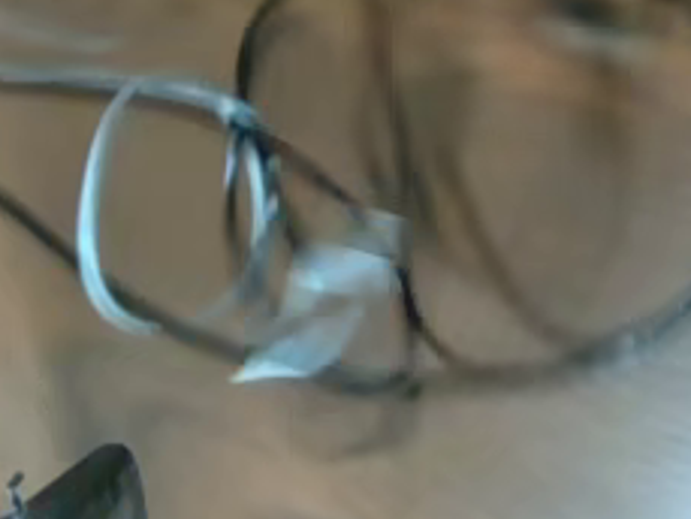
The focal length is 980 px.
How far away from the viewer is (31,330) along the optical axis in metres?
0.626

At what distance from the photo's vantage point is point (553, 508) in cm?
31.7

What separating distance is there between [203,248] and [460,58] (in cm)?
18.4

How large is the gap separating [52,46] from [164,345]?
0.196m

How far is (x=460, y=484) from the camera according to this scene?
348 millimetres

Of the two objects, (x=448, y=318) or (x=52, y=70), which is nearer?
(x=448, y=318)

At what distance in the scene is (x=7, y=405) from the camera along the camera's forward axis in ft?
2.188

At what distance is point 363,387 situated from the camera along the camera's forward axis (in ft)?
1.261

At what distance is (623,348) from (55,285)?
0.395m

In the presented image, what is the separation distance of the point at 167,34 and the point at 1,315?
10.83 inches

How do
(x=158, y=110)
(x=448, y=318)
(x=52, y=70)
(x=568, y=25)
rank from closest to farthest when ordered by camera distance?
(x=568, y=25) < (x=448, y=318) < (x=158, y=110) < (x=52, y=70)

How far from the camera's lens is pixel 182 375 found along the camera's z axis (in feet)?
1.608

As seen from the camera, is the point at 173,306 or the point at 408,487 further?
the point at 173,306

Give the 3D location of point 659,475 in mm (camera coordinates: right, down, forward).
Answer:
(92, 63, 285)

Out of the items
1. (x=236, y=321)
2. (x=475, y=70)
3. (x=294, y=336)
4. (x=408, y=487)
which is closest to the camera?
(x=475, y=70)

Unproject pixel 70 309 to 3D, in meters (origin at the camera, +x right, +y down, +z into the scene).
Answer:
(-0.156, 0.027, 0.581)

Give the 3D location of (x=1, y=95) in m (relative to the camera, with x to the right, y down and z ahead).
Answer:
(-0.217, -0.106, 0.635)

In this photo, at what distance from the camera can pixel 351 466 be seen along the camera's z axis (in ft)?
1.292

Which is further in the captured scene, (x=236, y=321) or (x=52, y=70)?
(x=52, y=70)

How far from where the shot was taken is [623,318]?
0.945 ft

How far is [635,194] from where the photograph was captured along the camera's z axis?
0.281m

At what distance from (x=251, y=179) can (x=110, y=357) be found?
169 millimetres

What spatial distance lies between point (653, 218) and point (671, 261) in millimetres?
13
